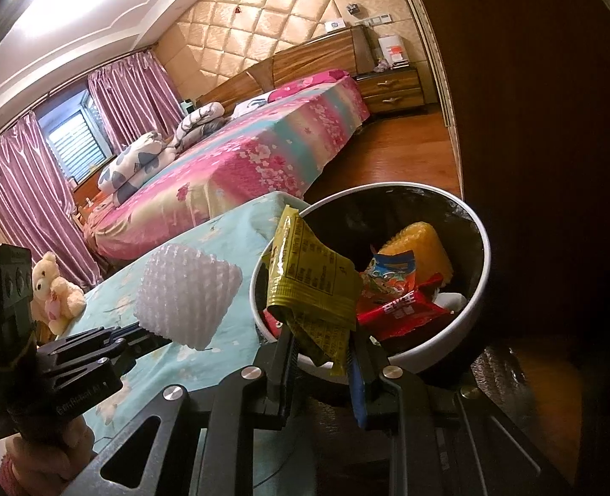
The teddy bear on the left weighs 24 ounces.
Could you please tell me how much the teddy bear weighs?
The teddy bear weighs 24 ounces.

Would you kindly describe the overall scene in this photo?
This is a bedroom with a large bed covered in a colourful floral spread, shiny pinkish-purple curtains and a padded wall behind the headboard. In the foreground, black gripper arms reach towards a round bin with a dark lining and some colourful items inside. A teddy bear and a piece of bubble wrap can be seen on the left.

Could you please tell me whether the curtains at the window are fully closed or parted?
The curtains are parted, leaving part of the window visible.

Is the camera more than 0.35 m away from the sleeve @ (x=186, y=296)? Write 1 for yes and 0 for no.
0

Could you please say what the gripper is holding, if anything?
A crumpled yellow wrapper

